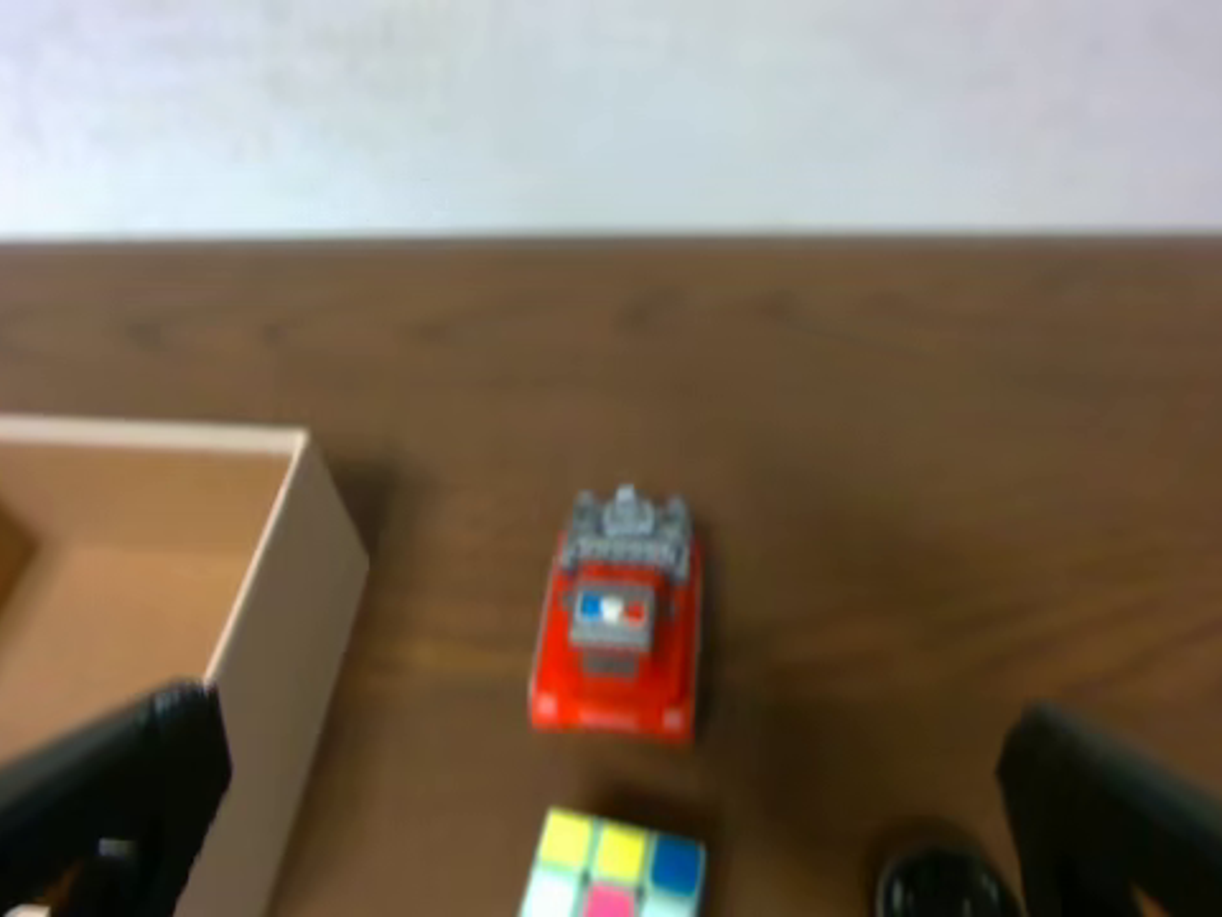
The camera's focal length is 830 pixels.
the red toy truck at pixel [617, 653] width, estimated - 64 mm
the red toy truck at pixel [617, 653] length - 101 mm
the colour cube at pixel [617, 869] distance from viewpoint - 272 mm
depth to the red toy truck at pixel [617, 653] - 308 mm
